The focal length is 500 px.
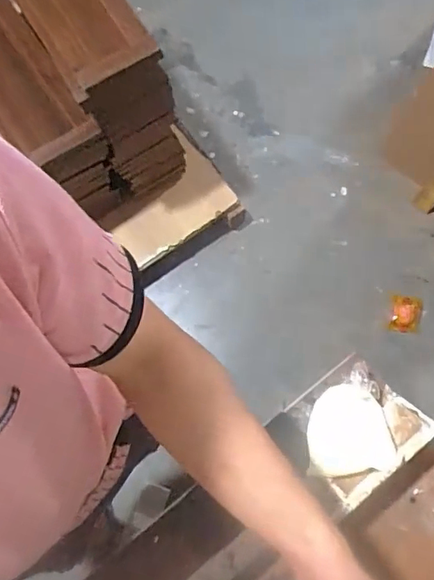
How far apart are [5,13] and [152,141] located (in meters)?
0.398

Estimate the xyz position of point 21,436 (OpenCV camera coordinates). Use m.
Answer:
(-0.124, 0.092, 0.328)

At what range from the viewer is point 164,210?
1.461m

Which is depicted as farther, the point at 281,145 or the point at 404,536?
the point at 281,145

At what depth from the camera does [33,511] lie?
403mm

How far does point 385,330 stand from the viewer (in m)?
1.543

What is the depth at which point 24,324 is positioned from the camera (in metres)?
0.269

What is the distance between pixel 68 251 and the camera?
29.1 centimetres

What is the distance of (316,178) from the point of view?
165.7 cm

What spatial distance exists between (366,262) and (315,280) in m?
0.173

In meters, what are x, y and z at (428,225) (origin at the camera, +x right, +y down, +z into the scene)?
(0.683, -0.209, 1.589)

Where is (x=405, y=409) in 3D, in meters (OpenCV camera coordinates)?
(0.248, 0.156, 0.654)

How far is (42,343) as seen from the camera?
291mm

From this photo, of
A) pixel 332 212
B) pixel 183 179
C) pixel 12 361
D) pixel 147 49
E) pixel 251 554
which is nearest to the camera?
pixel 12 361

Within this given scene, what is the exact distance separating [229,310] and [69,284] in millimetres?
1265

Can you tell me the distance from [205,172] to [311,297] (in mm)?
502

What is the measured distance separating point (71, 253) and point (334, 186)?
1.473 metres

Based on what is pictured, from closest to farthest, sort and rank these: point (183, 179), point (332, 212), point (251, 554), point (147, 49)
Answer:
point (251, 554), point (147, 49), point (183, 179), point (332, 212)

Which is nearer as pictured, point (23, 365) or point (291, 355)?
point (23, 365)

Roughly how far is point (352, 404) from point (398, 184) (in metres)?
1.206

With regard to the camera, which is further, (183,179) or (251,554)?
(183,179)

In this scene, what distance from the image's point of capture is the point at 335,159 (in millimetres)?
1698

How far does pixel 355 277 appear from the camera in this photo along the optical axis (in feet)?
5.099
